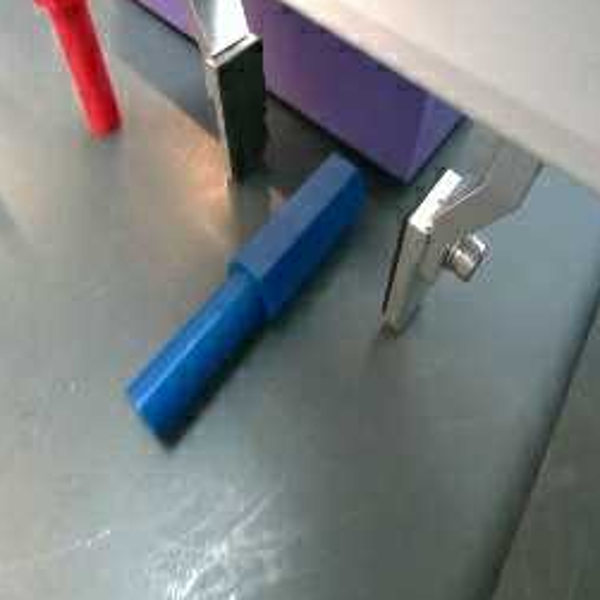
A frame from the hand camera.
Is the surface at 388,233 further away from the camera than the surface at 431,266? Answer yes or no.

Yes.

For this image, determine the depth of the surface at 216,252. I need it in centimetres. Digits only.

14.9

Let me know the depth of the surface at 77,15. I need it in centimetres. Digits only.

14.9

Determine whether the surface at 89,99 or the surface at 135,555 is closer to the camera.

surface at 135,555

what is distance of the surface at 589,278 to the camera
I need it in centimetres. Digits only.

14.9

